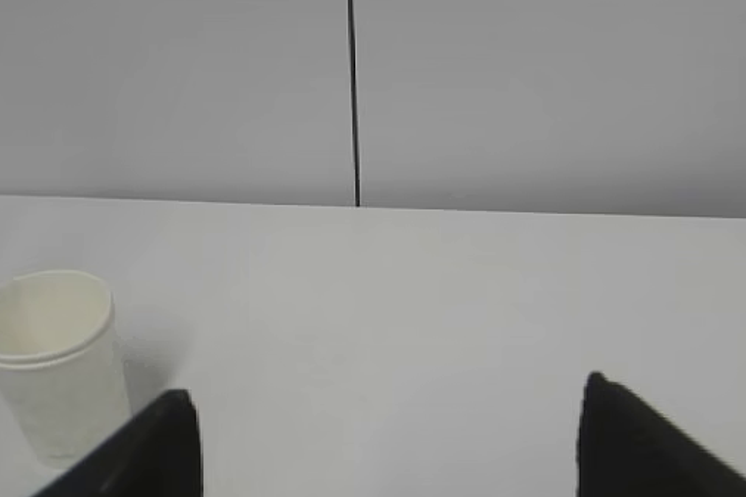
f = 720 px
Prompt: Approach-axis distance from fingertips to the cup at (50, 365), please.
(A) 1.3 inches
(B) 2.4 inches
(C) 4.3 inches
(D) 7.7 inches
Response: D

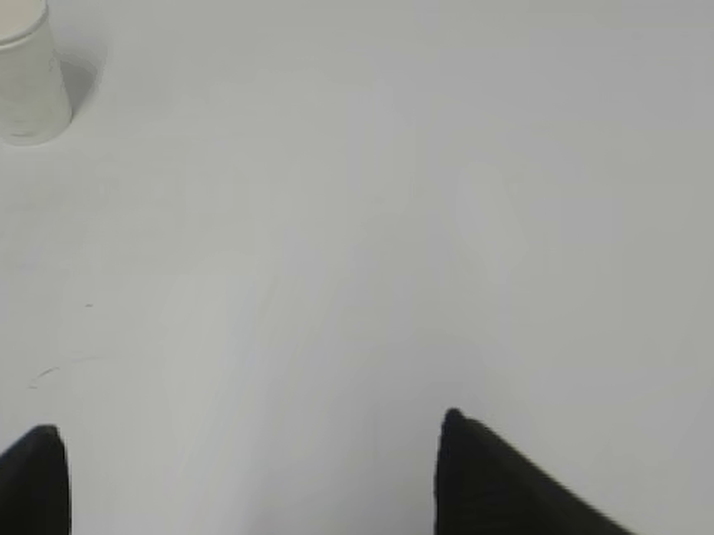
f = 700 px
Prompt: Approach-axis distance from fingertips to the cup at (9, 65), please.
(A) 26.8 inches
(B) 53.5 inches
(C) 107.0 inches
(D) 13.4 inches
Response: D

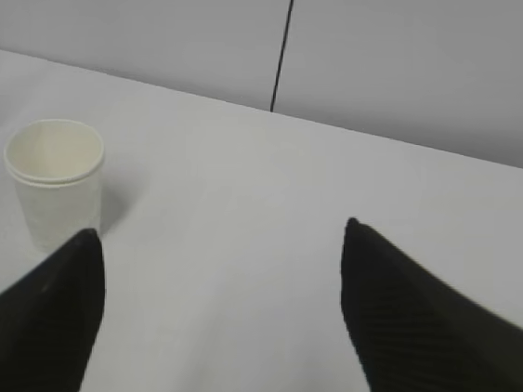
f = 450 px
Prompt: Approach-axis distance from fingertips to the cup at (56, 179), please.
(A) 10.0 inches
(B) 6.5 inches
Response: B

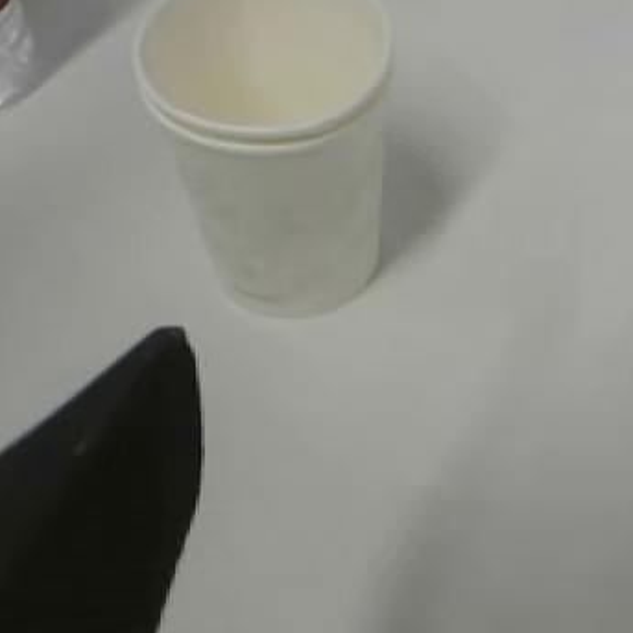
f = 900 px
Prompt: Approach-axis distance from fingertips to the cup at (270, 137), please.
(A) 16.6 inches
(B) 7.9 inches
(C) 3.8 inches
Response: C

